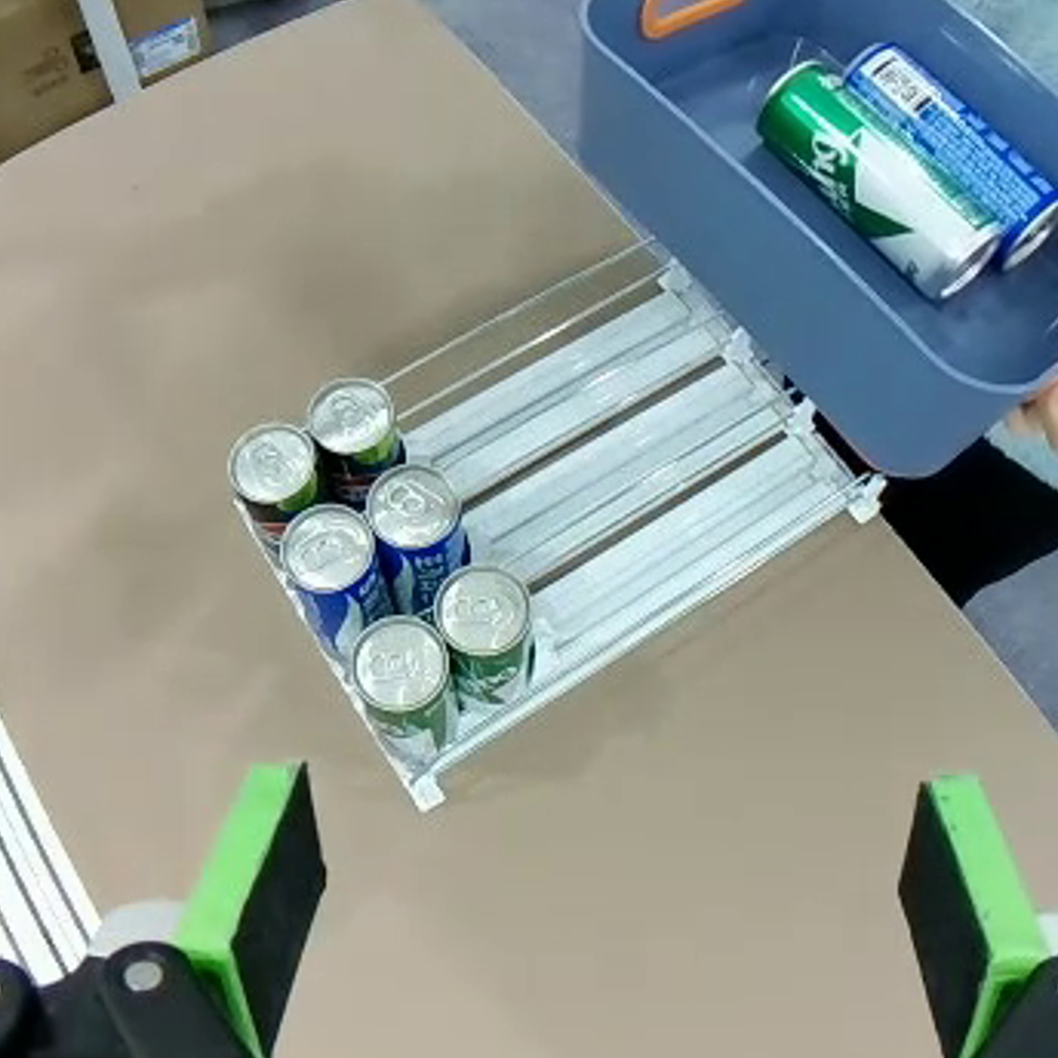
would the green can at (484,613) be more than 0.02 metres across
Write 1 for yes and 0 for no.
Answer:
1
